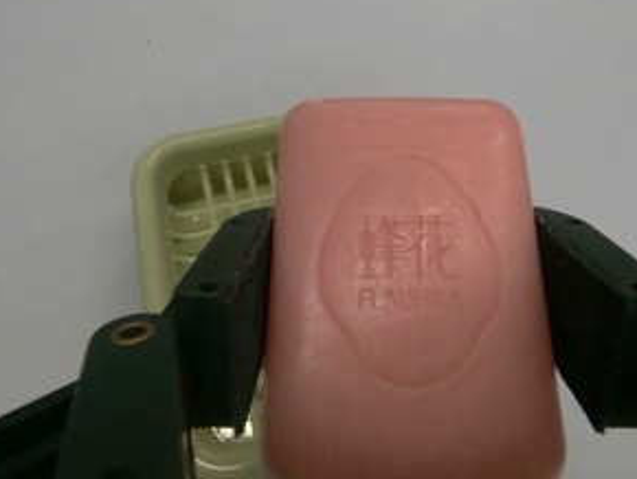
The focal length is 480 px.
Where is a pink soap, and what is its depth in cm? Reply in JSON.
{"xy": [411, 376], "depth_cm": 7.2}
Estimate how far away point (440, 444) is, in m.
0.069
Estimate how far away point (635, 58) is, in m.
0.275
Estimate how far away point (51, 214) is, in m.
0.197
